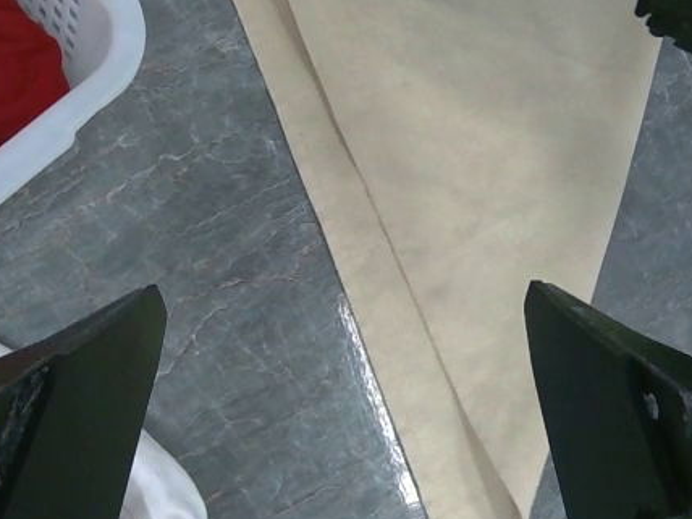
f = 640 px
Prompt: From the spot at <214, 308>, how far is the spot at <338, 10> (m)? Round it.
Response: Just about 0.20 metres.

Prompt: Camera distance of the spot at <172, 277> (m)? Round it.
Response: Depth: 0.37 metres.

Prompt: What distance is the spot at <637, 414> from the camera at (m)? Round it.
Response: Close to 0.09 metres.

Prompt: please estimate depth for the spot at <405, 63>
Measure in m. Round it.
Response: It's 0.41 metres away.

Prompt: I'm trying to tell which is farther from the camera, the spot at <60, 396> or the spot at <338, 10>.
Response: The spot at <338, 10>.

